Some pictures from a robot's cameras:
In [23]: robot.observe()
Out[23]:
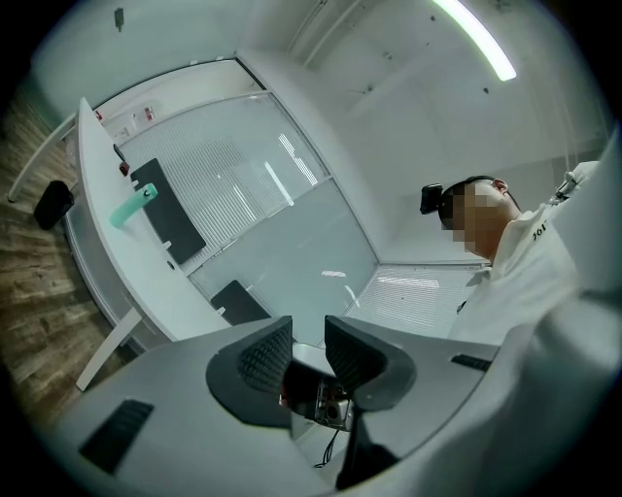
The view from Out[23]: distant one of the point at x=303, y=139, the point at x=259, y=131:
the point at x=303, y=139
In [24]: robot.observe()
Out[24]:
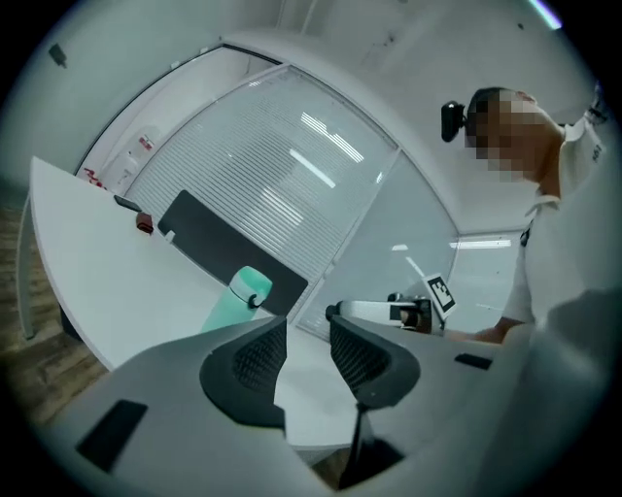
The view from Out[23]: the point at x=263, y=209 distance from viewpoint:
114.7 cm
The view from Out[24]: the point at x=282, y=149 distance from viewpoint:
77.1 cm
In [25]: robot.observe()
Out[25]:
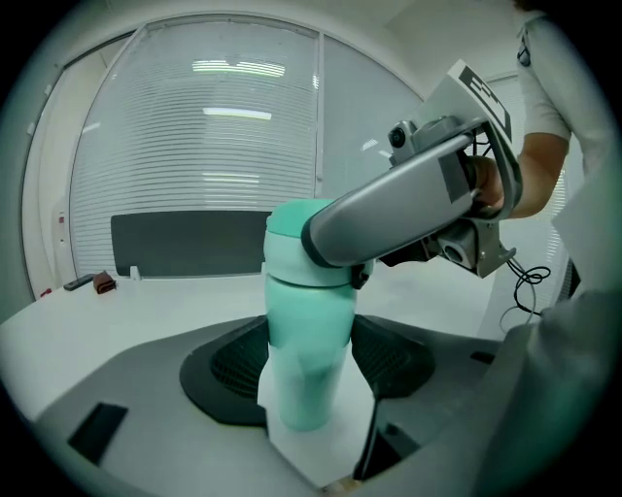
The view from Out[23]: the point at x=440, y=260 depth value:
126.2 cm
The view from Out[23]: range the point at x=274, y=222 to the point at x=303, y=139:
102.6 cm
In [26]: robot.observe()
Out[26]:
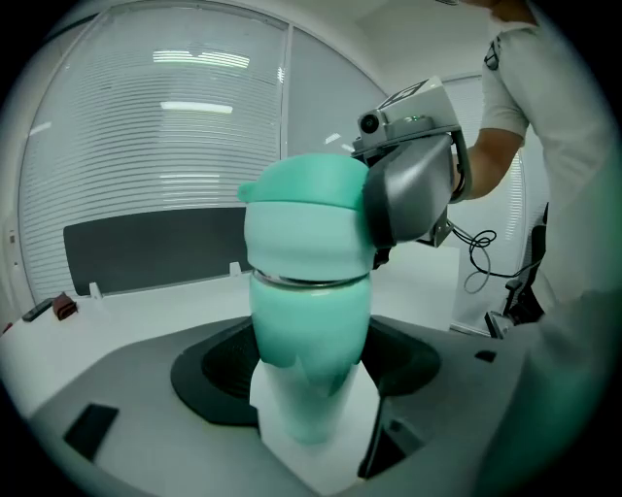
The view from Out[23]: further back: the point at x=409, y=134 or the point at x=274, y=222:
the point at x=409, y=134
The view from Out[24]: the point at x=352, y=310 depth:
14.6 cm
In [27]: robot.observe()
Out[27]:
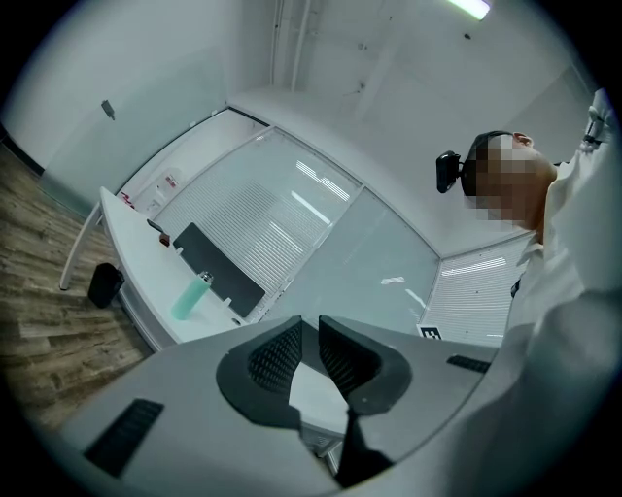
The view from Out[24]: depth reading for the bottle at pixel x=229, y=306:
18.9 cm
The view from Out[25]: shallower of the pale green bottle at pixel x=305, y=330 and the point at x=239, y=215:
the pale green bottle at pixel x=305, y=330
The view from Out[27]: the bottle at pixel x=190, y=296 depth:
44.1 cm
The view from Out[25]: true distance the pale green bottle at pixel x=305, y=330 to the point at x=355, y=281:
4.5 cm
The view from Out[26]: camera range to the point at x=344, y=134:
77.4 cm
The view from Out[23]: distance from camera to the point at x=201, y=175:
90.7 cm
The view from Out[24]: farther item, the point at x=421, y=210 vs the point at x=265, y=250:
the point at x=421, y=210
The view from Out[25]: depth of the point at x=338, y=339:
8.4 cm
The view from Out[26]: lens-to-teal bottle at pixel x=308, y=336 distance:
5.2 cm
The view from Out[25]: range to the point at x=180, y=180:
42.2 cm
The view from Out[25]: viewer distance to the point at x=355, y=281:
9.6 cm
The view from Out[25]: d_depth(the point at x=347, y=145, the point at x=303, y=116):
11.1 cm
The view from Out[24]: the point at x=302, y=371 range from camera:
39.5 cm
